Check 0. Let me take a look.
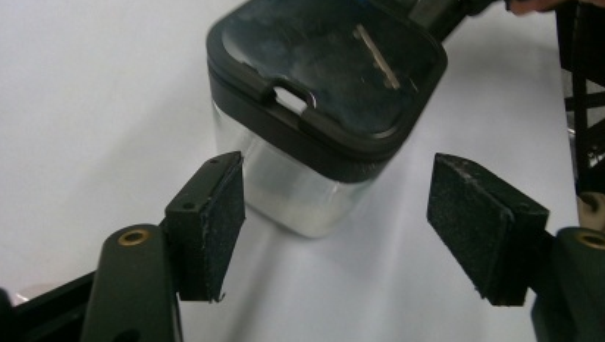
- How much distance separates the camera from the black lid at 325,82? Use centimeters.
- Approx. 10.7cm.
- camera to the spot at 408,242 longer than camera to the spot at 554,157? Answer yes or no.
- No.
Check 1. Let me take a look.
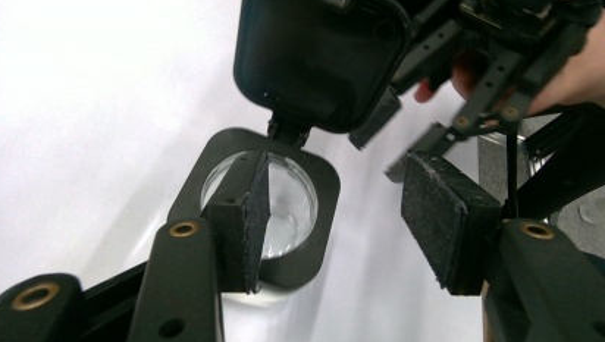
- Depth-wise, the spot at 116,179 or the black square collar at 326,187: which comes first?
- The black square collar at 326,187.
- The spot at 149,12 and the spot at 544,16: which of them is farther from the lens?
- The spot at 149,12.
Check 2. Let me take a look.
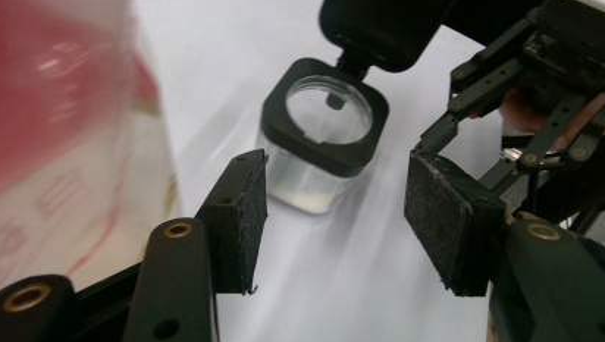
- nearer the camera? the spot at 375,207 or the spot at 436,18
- The spot at 436,18.
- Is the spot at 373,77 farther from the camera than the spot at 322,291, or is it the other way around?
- The spot at 373,77.
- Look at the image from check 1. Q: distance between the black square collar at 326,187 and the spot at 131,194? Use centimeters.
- Approx. 14.4cm.
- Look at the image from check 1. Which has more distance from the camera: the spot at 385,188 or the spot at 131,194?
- The spot at 385,188.
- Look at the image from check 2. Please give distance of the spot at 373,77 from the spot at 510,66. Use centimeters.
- Approx. 16.5cm.
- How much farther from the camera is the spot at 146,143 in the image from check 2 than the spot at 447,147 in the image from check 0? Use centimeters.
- 3.6cm.
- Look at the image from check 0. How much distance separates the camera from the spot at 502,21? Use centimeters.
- Approx. 29.5cm.
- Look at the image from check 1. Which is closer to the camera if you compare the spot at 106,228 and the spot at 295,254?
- The spot at 295,254.
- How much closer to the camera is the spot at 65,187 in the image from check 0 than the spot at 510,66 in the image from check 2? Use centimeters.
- 4.1cm.
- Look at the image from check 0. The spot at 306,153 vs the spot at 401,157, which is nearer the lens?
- The spot at 306,153.
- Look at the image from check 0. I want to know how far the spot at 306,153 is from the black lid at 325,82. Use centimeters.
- Approx. 2.6cm.
